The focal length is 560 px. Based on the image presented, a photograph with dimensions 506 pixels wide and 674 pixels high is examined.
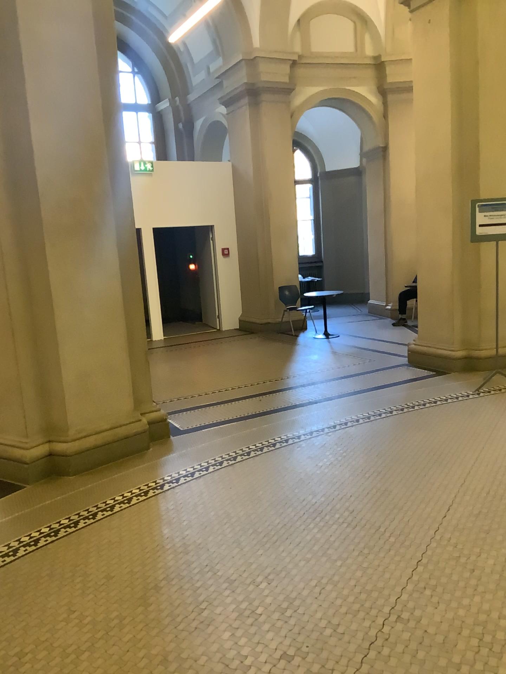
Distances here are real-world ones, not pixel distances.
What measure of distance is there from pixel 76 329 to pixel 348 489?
220cm

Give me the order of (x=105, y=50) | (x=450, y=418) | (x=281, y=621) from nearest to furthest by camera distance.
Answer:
(x=281, y=621)
(x=105, y=50)
(x=450, y=418)

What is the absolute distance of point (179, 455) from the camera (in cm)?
421

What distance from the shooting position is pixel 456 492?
331 centimetres

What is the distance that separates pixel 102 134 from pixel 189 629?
3.33m

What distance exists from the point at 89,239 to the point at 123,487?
178 centimetres

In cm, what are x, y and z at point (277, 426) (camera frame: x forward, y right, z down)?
(469, 21, 81)

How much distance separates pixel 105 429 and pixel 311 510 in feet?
5.97

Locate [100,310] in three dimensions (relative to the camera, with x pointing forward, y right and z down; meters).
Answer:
(4.20, -1.14, -0.14)

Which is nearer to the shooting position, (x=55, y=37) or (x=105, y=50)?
(x=55, y=37)

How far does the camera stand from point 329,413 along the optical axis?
4.93 meters

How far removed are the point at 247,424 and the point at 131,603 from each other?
2391 mm

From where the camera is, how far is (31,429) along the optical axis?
13.3 feet

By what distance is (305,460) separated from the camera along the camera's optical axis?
156 inches

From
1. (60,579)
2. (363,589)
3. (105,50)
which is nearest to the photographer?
(363,589)

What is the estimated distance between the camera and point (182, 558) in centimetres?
281

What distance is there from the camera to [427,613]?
7.48ft

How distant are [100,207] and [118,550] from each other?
242cm

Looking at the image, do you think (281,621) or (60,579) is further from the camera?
(60,579)

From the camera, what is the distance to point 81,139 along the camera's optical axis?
13.1 feet

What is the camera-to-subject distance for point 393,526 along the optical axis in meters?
2.97

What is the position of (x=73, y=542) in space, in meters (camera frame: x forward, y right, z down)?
(3.04, -0.97, 1.16)

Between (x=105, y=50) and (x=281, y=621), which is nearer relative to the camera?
(x=281, y=621)
